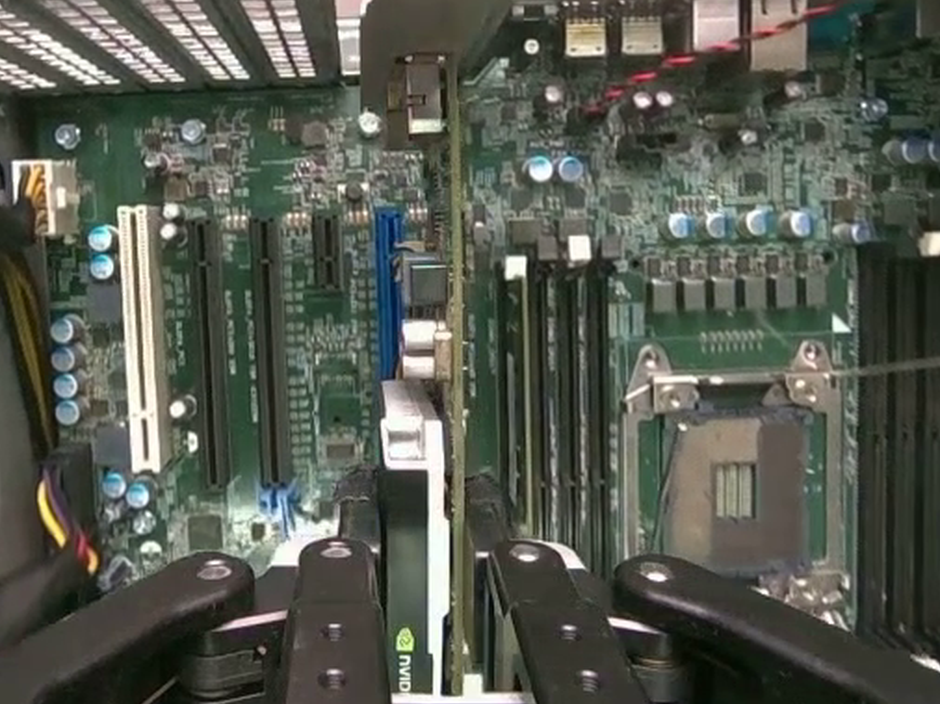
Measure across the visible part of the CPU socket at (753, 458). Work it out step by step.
True size ≈ 7.6 cm
Endpoints: (622, 461), (839, 457)
Size in pixels = √((839 − 622)² + (461 − 457)²) = 217 px
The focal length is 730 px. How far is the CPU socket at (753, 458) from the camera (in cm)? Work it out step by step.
Distance from the camera = focal length × true size / size in pixels = 730 × 7.6 / 217 = 25.6 cm
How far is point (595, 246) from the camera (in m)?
0.234
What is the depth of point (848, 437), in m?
0.250
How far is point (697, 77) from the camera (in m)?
0.240
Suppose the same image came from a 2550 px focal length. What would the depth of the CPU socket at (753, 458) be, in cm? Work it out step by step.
Distance from the camera = focal length × true size / size in pixels = 2550 × 7.6 / 217 = 89.3 cm
